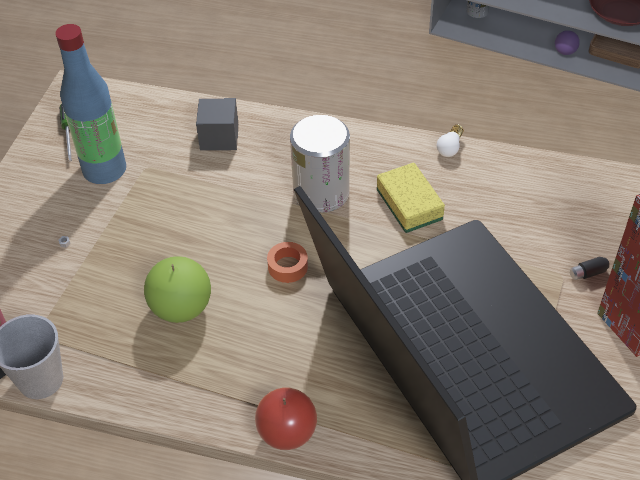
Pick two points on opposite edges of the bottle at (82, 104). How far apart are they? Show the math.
Actual span ≈ 5.8 cm
Edges: (64, 109), (110, 98)
Apparent span = √((110 - 64)² + (109 - 98)²) = 47 px
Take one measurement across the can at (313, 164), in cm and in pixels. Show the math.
Actual span ≈ 7.1 cm
Edges: (292, 164), (349, 164)
Apparent span = 349 - 292 = 57 px
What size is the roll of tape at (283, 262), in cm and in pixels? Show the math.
Actual span ≈ 4.9 cm
Edges: (267, 262), (307, 262)
Apparent span = 307 - 267 = 40 px
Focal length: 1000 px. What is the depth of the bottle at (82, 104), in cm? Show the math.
Distance from the camera = focal length · actual span / apparent span = 1000 · 5.8 / 47 = 123.4 cm
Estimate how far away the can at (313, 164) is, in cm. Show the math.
Distance from the camera = focal length · actual span / apparent span = 1000 · 7.1 / 57 = 124.6 cm
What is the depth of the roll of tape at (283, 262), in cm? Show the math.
Distance from the camera = focal length · actual span / apparent span = 1000 · 4.9 / 40 = 122.5 cm
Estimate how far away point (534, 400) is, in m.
1.097
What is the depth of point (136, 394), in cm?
112.8
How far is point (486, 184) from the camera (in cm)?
132.5
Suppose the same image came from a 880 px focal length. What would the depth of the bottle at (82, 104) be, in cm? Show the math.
Distance from the camera = focal length · actual span / apparent span = 880 · 5.8 / 47 = 108.6 cm
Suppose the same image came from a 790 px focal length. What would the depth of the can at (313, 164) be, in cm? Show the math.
Distance from the camera = focal length · actual span / apparent span = 790 · 7.1 / 57 = 98.4 cm
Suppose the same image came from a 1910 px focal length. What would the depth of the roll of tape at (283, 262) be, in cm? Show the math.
Distance from the camera = focal length · actual span / apparent span = 1910 · 4.9 / 40 = 234.0 cm
